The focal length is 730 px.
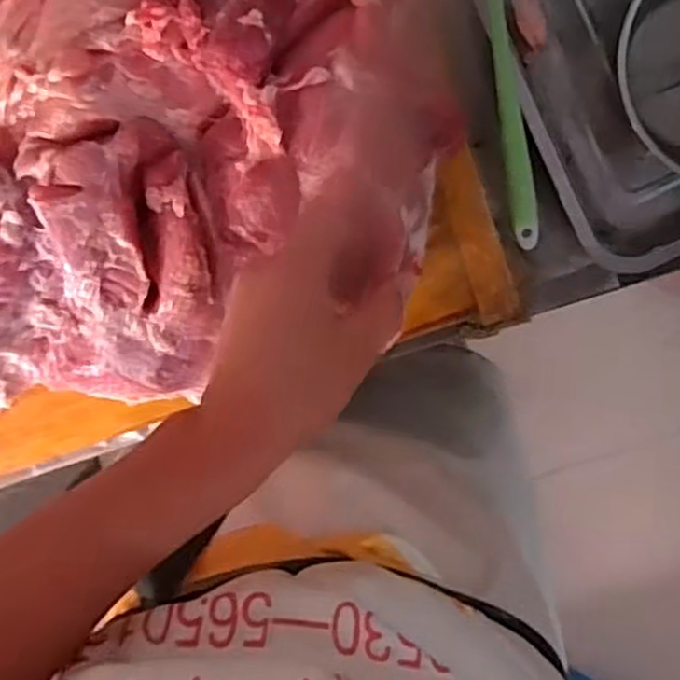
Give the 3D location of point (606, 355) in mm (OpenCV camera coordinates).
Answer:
(586, 31, 1549)

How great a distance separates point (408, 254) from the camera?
1.457 feet

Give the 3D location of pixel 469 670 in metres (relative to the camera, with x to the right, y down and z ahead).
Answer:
(0.068, 0.163, 0.386)

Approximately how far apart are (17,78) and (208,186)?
5.13 inches

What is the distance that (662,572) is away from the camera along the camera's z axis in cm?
162.1

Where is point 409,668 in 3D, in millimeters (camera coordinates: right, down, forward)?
(36, 156, 376)

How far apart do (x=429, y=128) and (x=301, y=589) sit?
0.27 meters

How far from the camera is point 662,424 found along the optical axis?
153.5 cm

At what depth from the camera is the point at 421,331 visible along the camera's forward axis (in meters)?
0.53

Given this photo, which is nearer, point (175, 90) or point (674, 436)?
point (175, 90)

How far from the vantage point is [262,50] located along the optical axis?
1.421 ft

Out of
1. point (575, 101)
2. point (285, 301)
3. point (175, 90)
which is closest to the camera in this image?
point (285, 301)

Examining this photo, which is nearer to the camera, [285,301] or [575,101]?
[285,301]

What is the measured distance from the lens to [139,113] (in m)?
0.46

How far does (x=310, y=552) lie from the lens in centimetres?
46.3

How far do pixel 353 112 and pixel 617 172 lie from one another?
0.741ft

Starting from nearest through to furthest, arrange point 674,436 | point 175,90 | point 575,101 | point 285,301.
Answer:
point 285,301 < point 175,90 < point 575,101 < point 674,436

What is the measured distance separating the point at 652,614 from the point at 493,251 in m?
1.45

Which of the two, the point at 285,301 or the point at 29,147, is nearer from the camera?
the point at 285,301

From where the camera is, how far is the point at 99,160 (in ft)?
1.48

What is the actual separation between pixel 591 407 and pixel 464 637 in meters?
1.28

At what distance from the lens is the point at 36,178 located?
46.2cm

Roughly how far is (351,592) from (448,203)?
0.26 m
